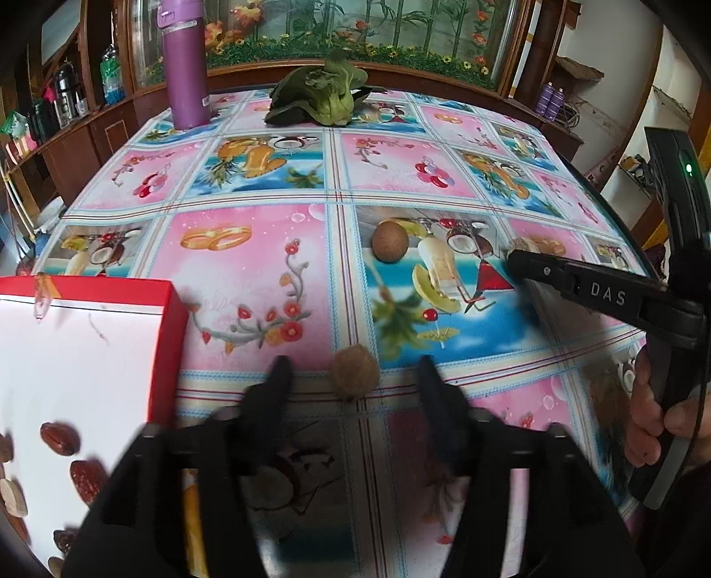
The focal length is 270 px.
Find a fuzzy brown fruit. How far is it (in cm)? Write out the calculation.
Pixel: (354, 372)
Opposite edges: (345, 347), (362, 397)
Size in pixels = √((362 − 345)² + (397 − 347)²) = 53 px
True size ≈ 2.3 cm
Depth = focal length × true size ÷ size in pixels = 270 × 2.3 ÷ 53 = 11.7 cm
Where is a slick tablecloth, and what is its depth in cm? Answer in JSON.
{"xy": [249, 267], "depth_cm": 15.9}
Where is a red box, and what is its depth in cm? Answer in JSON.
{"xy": [171, 338], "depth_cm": 10.9}
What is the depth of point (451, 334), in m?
0.147
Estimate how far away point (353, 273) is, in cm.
16.5
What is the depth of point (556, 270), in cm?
13.0
